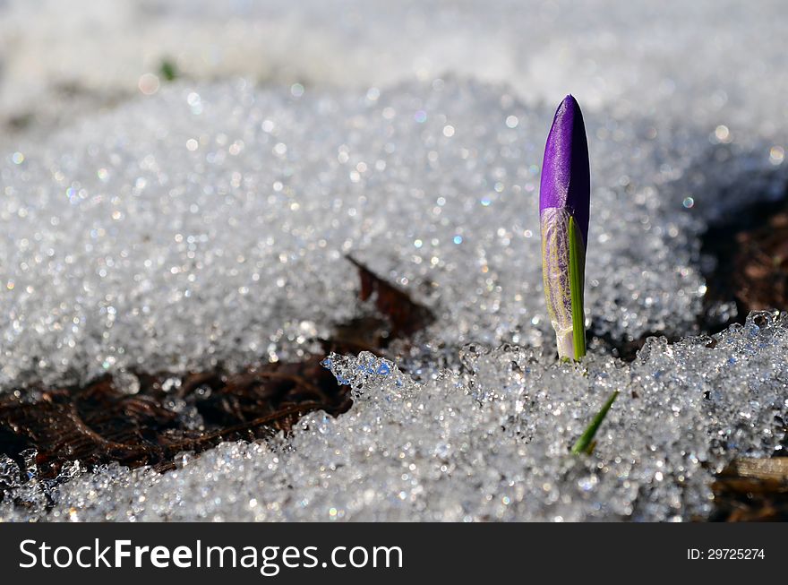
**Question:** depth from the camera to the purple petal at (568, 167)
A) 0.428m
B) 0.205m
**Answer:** B

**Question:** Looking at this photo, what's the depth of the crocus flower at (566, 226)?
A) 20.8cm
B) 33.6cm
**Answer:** A

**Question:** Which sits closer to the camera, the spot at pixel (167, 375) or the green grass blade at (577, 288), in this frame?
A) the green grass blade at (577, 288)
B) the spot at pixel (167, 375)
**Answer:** A

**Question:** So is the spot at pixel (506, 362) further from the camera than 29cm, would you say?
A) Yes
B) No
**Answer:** B

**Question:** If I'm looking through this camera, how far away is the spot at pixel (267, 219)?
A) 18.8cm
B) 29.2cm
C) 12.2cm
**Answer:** B

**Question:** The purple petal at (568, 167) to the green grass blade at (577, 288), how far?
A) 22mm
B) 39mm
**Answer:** A

